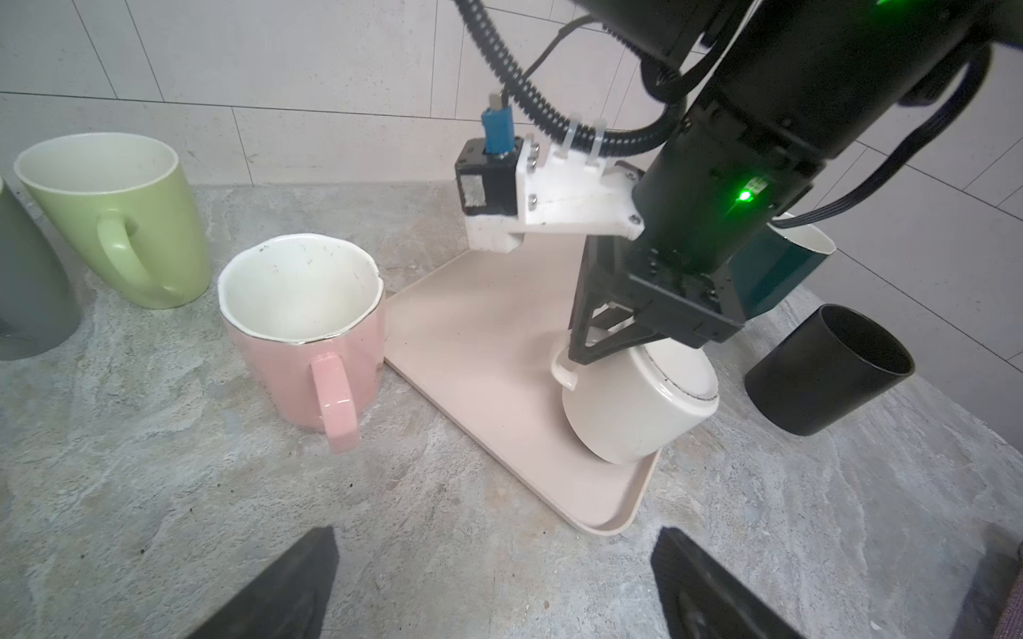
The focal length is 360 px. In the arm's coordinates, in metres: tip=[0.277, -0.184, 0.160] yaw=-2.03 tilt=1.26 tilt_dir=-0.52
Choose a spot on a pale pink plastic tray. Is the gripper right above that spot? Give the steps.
Pale pink plastic tray: at (498, 343)
Going straight down, the gripper lands at: (441, 632)
Error right in the picture ~ 0.031 m
Error up in the picture ~ 0.207 m
Picture right, in the arm's axes = (cos(yaw), sin(yaw)) = (cos(-2.03), sin(-2.03)) = (-0.443, -0.896)
Picture up, in the arm's axes = (-sin(yaw), cos(yaw)) = (0.896, -0.443)
Move = error right * picture right + error up * picture up = 0.031 * (-0.443, -0.896) + 0.207 * (0.896, -0.443) = (0.172, -0.119) m
Goal = tip + move = (0.277, -0.184) + (0.172, -0.119) = (0.449, -0.303) m
Length of the move = sqrt(0.172**2 + (-0.119)**2) = 0.209 m
Lined up (within 0.02 m)? 0.209 >= 0.02, so no
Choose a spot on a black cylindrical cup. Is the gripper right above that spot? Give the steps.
Black cylindrical cup: at (820, 375)
Going straight down, the gripper lands at: (441, 632)
Error right in the picture ~ 0.317 m
Error up in the picture ~ 0.172 m
Picture right, in the arm's axes = (cos(yaw), sin(yaw)) = (cos(-2.03), sin(-2.03)) = (-0.443, -0.896)
Picture up, in the arm's axes = (-sin(yaw), cos(yaw)) = (0.896, -0.443)
Move = error right * picture right + error up * picture up = 0.317 * (-0.443, -0.896) + 0.172 * (0.896, -0.443) = (0.014, -0.360) m
Goal = tip + move = (0.277, -0.184) + (0.014, -0.360) = (0.291, -0.544) m
Length of the move = sqrt(0.014**2 + (-0.360)**2) = 0.360 m
Lined up (within 0.02 m)? 0.360 >= 0.02, so no
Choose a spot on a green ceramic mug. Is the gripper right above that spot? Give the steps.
Green ceramic mug: at (166, 221)
Going straight down, the gripper lands at: (441, 632)
Error right in the picture ~ -0.226 m
Error up in the picture ~ 0.203 m
Picture right, in the arm's axes = (cos(yaw), sin(yaw)) = (cos(-2.03), sin(-2.03)) = (-0.443, -0.896)
Picture up, in the arm's axes = (-sin(yaw), cos(yaw)) = (0.896, -0.443)
Move = error right * picture right + error up * picture up = -0.226 * (-0.443, -0.896) + 0.203 * (0.896, -0.443) = (0.282, 0.113) m
Goal = tip + move = (0.277, -0.184) + (0.282, 0.113) = (0.559, -0.071) m
Length of the move = sqrt(0.282**2 + 0.113**2) = 0.304 m
Lined up (within 0.02 m)? 0.304 >= 0.02, so no
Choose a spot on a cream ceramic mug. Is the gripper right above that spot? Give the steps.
Cream ceramic mug: at (635, 409)
Going straight down, the gripper lands at: (441, 632)
Error right in the picture ~ 0.106 m
Error up in the picture ~ 0.099 m
Picture right, in the arm's axes = (cos(yaw), sin(yaw)) = (cos(-2.03), sin(-2.03)) = (-0.443, -0.896)
Picture up, in the arm's axes = (-sin(yaw), cos(yaw)) = (0.896, -0.443)
Move = error right * picture right + error up * picture up = 0.106 * (-0.443, -0.896) + 0.099 * (0.896, -0.443) = (0.042, -0.139) m
Goal = tip + move = (0.277, -0.184) + (0.042, -0.139) = (0.319, -0.323) m
Length of the move = sqrt(0.042**2 + (-0.139)**2) = 0.145 m
Lined up (within 0.02 m)? 0.145 >= 0.02, so no
